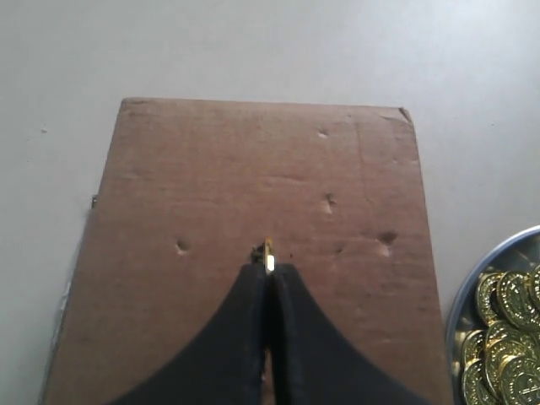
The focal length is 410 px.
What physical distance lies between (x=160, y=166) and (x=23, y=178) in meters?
0.17

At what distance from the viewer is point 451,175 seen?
29.2cm

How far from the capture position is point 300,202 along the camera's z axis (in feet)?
0.55

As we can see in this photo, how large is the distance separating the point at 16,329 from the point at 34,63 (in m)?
0.21

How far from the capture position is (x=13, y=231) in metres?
0.28

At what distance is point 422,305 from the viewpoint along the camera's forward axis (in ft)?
0.49

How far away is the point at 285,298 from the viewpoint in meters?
0.09

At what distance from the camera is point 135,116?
7.44 inches

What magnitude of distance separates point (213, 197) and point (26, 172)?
0.20 meters

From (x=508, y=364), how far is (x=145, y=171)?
0.22 metres

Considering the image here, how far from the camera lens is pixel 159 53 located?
0.35 m

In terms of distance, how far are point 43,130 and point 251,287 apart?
10.93 inches

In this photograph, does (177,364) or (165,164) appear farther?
(165,164)

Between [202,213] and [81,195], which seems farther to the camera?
[81,195]

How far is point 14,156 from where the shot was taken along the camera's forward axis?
11.97 inches

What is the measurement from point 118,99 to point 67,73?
0.171 feet

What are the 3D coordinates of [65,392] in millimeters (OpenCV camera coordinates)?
(-68, 70, 140)

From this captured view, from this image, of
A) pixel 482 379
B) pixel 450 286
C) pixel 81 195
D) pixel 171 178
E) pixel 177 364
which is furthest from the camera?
pixel 81 195

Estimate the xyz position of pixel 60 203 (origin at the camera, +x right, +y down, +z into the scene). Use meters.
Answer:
(-0.142, 0.014, 0.286)

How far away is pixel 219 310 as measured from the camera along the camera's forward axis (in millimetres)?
89

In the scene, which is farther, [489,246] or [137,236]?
[489,246]

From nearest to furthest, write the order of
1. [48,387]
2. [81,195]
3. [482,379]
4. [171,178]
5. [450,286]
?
[48,387] < [171,178] < [482,379] < [450,286] < [81,195]

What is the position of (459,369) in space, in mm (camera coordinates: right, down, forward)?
(105, 102, 231)
